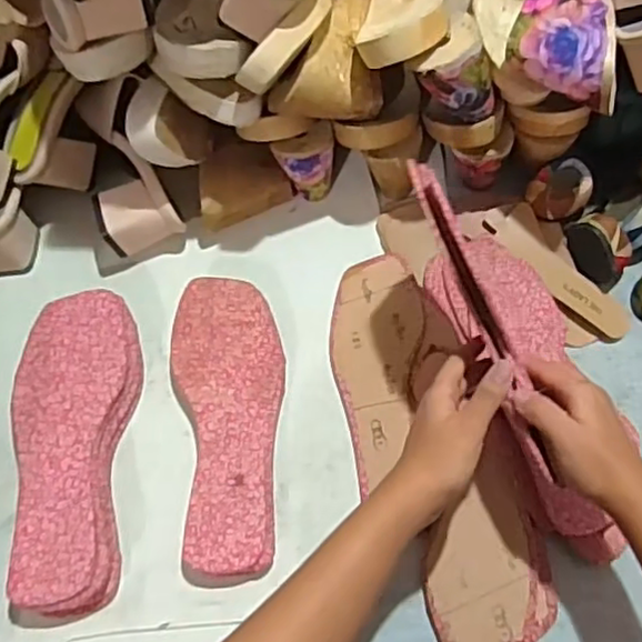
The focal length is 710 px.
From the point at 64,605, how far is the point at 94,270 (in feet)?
0.980

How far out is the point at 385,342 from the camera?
2.038 ft

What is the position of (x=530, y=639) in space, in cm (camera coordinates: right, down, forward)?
(15.6, 23.5, 51.8)

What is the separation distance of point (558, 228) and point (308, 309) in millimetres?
249

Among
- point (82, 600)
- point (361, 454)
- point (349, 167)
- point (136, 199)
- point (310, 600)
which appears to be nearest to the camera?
point (310, 600)

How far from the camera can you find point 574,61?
19.89 inches

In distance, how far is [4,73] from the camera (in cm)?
63.0

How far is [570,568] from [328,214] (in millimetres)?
387

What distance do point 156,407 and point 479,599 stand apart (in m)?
0.306

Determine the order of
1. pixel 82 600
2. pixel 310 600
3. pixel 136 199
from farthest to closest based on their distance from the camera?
pixel 136 199
pixel 82 600
pixel 310 600

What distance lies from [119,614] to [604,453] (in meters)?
0.367

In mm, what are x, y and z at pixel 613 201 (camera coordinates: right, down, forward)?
(289, -118, 660)

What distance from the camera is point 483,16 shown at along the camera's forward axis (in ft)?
1.931

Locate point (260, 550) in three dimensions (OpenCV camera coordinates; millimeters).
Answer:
(-41, 169, 549)

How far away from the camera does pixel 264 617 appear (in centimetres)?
39.4

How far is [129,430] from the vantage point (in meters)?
0.623

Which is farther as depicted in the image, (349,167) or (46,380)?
(349,167)

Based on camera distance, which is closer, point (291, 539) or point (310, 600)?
point (310, 600)

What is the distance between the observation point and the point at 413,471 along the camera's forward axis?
43.7cm

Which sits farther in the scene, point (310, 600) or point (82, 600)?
point (82, 600)

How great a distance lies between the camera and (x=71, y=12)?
1.651 feet

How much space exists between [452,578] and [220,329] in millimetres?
277

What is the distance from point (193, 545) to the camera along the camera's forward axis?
0.550 metres
